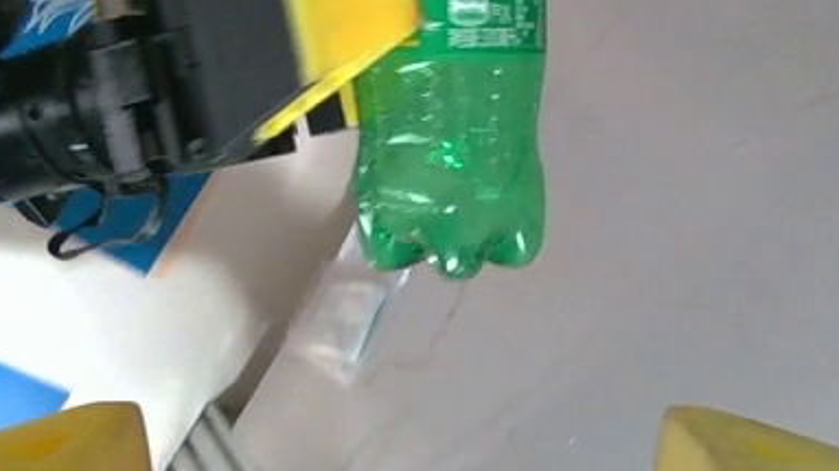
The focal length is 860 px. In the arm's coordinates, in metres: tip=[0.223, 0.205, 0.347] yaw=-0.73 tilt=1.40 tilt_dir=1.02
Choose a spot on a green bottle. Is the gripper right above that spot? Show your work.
Green bottle: at (450, 180)
Where the gripper would land: below the picture
Offset right in the picture ~ -0.051 m
Offset up in the picture ~ 0.133 m
Picture right, in the arm's axes = (cos(yaw), sin(yaw)) = (cos(-0.73), sin(-0.73)) = (0.745, -0.667)
Picture up, in the arm's axes = (-sin(yaw), cos(yaw)) = (0.667, 0.745)
Move = offset right * picture right + offset up * picture up = -0.051 * (0.745, -0.667) + 0.133 * (0.667, 0.745) = (0.051, 0.133) m
New position = tip + move = (0.223, 0.205) + (0.051, 0.133) = (0.274, 0.338) m
Distance to move = sqrt(0.051**2 + 0.133**2) = 0.142 m
Lined up (within 0.02 m)? 0.142 >= 0.02, so no
